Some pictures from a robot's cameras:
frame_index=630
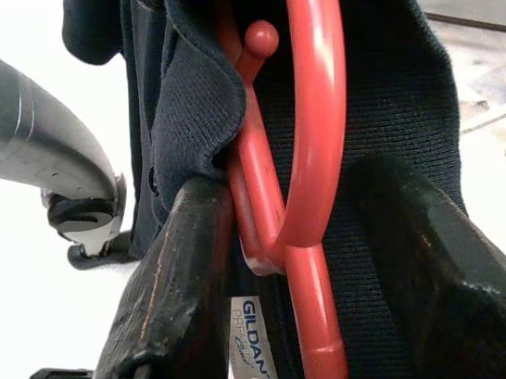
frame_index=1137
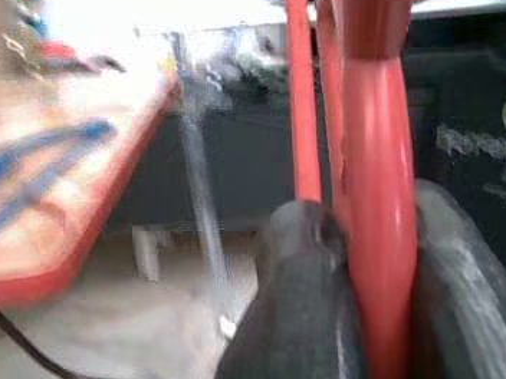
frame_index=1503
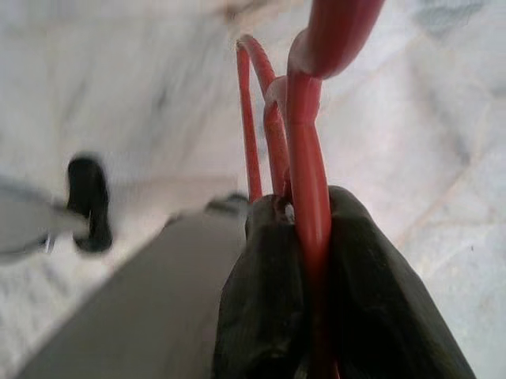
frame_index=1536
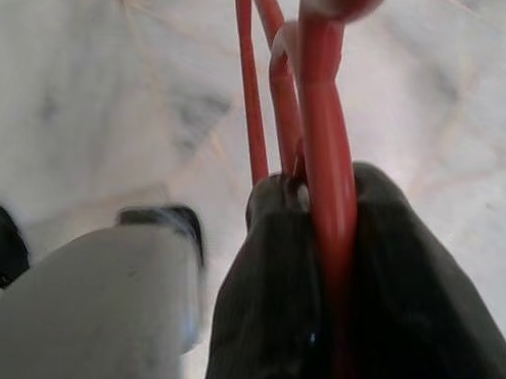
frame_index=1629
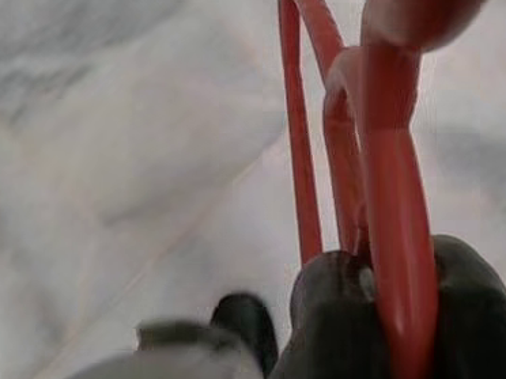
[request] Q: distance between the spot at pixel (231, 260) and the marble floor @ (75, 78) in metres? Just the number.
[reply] 0.266
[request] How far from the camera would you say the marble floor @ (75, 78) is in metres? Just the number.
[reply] 0.637
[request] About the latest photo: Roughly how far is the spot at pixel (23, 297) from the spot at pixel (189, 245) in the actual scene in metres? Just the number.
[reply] 0.191
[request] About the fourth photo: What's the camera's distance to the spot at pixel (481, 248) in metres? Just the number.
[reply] 0.619
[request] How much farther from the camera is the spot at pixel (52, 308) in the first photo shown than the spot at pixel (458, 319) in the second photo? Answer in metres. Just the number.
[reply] 0.661
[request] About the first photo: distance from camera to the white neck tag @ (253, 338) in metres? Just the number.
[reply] 0.111
